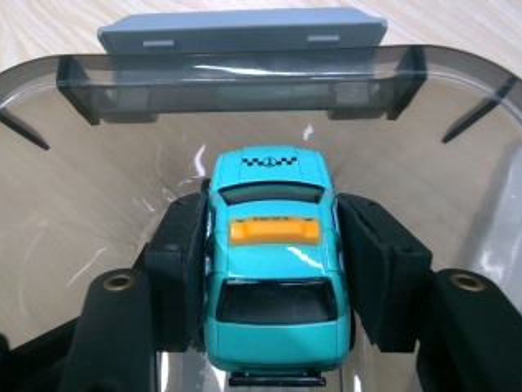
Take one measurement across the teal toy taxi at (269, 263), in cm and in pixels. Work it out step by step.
Physical span ≈ 3.2 cm
Edge pixels: (206, 263), (341, 263)
Span in the image = 341 - 206 = 135 px
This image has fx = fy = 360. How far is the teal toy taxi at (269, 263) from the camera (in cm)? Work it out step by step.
Distance = focal length × physical span / span in the image = 360 × 3.2 / 135 = 8.5 cm
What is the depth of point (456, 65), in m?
0.091
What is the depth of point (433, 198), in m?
0.214
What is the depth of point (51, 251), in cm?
21.7
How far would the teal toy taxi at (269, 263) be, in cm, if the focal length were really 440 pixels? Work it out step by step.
Distance = focal length × physical span / span in the image = 440 × 3.2 / 135 = 10.4 cm
